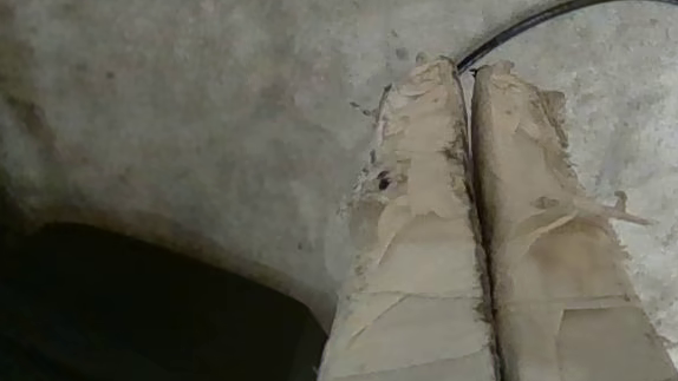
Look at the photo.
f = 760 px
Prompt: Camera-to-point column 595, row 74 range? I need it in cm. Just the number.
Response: 42.7

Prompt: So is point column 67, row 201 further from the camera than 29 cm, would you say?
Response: Yes.

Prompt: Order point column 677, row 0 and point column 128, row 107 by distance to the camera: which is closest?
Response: point column 677, row 0

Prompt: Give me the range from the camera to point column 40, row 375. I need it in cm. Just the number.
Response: 31.4

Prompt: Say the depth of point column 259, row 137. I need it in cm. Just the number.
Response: 47.2

